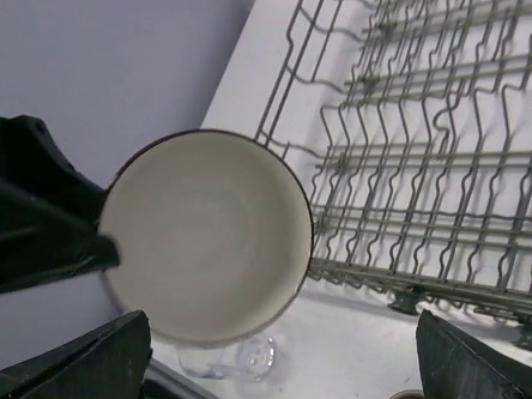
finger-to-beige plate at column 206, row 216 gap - 12.0 cm.
